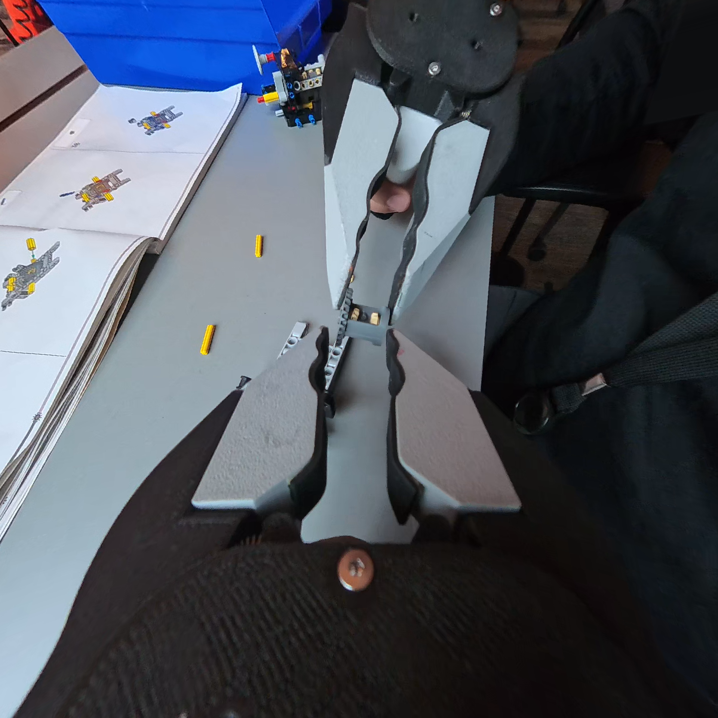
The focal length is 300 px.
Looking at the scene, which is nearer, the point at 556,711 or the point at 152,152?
the point at 556,711

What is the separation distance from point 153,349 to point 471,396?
8.70 inches

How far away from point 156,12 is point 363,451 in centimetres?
50.4

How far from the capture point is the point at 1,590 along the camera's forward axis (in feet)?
0.504

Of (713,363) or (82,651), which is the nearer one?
(82,651)

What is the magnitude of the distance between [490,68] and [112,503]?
0.969 ft

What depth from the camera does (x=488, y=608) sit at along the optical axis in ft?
0.149

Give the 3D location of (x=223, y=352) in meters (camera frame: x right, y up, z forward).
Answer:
(-0.097, 0.005, 0.214)

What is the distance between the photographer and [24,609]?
0.150 metres

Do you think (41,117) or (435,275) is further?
(41,117)

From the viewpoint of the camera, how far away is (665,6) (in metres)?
0.237

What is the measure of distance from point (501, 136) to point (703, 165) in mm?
119

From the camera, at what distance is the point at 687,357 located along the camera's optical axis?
0.135m

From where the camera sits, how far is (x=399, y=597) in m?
0.047

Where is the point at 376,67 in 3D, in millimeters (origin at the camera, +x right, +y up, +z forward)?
(8, 132, 137)

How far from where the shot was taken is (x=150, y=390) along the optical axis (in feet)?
0.663

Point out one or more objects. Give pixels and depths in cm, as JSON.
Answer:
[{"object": "small grey lego differential housing", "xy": [365, 324], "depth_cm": 14.3}, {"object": "grey table", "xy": [233, 194], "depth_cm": 29.4}]

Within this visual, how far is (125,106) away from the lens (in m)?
0.369
